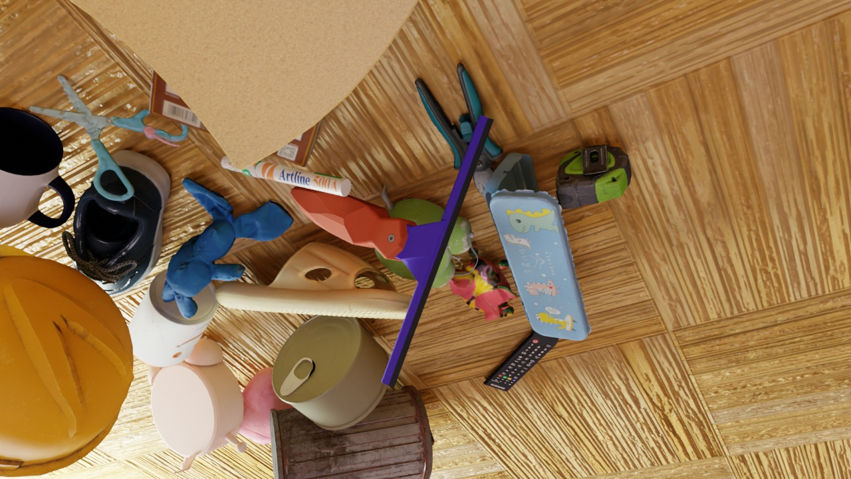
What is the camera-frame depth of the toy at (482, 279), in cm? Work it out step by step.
Opposite edges: (452, 277), (513, 313)
True size across the view ≈ 7.8 cm
Size in the image = sqrt((513 - 452)^2 + (313 - 277)^2) = 71 px
Focal length ≈ 610 px
Distance from the camera = focal length * true size / size in the image = 610 * 7.8 / 71 = 67.0 cm
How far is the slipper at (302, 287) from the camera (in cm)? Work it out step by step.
Opposite edges: (218, 286), (410, 297)
True size across the view ≈ 21.3 cm
Size in the image = sqrt((410 - 218)^2 + (297 - 286)^2) = 192 px
Distance from the camera = focal length * true size / size in the image = 610 * 21.3 / 192 = 67.7 cm
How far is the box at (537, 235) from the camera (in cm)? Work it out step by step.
Opposite edges: (509, 153), (574, 340)
True size across the view ≈ 19.3 cm
Size in the image = sqrt((574 - 509)^2 + (340 - 153)^2) = 198 px
Distance from the camera = focal length * true size / size in the image = 610 * 19.3 / 198 = 59.5 cm
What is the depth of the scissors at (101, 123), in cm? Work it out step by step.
Opposite edges: (32, 106), (132, 197)
True size across the view ≈ 12.4 cm
Size in the image = sqrt((132 - 32)^2 + (197 - 106)^2) = 135 px
Distance from the camera = focal length * true size / size in the image = 610 * 12.4 / 135 = 56.0 cm
